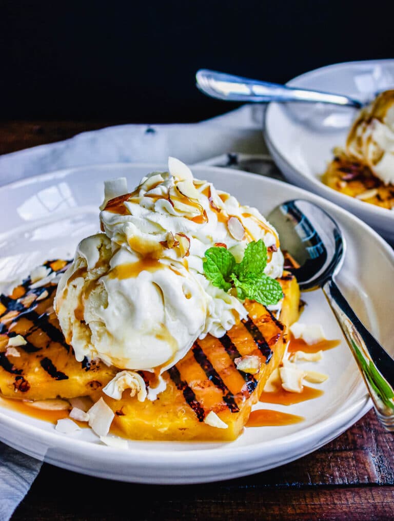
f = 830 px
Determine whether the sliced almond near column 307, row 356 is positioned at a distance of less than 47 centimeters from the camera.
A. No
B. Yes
B. Yes
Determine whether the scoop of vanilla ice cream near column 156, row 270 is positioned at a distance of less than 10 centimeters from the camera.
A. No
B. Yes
A. No
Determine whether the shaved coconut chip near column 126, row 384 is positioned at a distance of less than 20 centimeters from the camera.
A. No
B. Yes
A. No
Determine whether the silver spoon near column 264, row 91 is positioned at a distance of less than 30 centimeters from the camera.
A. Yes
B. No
B. No
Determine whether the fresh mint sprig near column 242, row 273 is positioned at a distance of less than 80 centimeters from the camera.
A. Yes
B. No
A. Yes
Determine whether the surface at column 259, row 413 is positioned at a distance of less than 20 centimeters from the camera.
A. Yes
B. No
B. No
